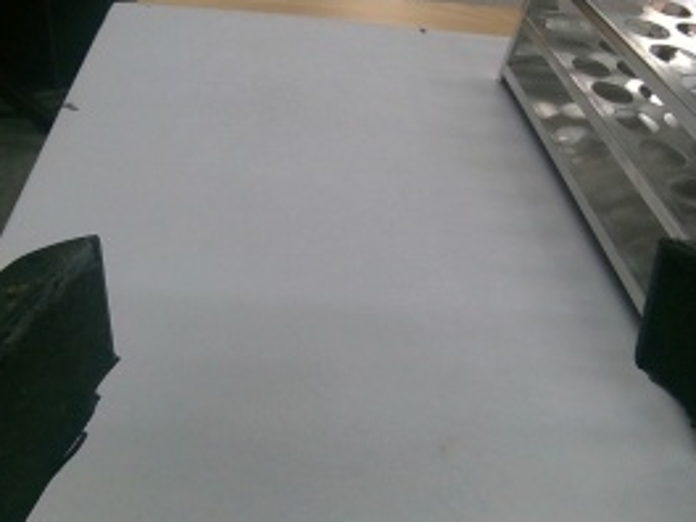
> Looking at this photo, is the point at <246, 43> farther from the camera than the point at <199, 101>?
yes
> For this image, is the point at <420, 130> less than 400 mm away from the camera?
yes
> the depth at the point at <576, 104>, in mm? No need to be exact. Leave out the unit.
277
